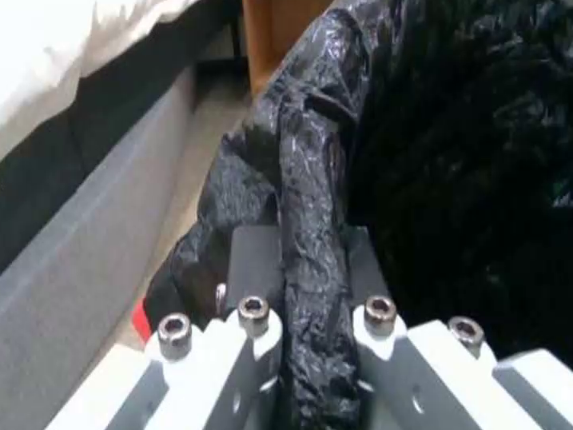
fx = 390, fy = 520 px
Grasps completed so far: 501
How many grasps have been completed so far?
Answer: So far, 501 grasps have been completed.
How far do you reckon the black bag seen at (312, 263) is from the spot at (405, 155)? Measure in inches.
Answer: 3.5 inches
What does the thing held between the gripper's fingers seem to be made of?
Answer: Thin, crinkly black plastic
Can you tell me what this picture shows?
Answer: A two-fingered gripper pinches a fold of a shiny black plastic bag, next to what looks like a bed with white bedding and a grey base.
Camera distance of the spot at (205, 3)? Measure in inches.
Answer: 40.4 inches
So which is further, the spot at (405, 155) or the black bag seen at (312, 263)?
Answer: The spot at (405, 155)
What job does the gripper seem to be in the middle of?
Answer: It seems to be gripping the gathered edge of a bag, perhaps to handle or remove it.
